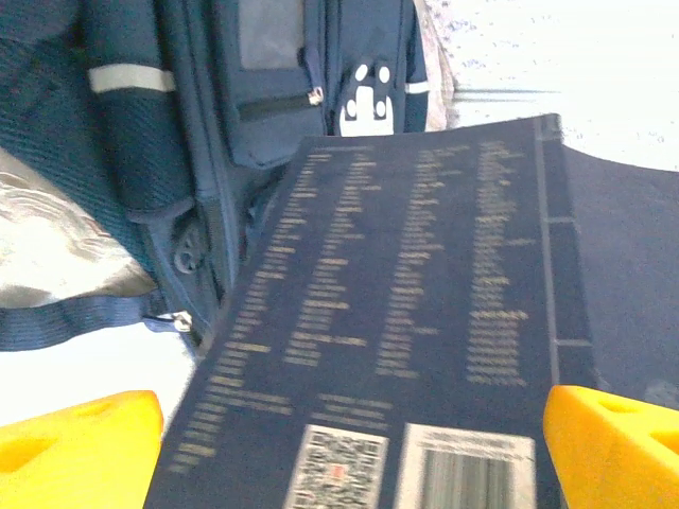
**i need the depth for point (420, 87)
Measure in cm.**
~49.8 cm.

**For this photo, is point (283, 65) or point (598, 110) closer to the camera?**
Point (283, 65).

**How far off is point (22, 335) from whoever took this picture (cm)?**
~22.2 cm.

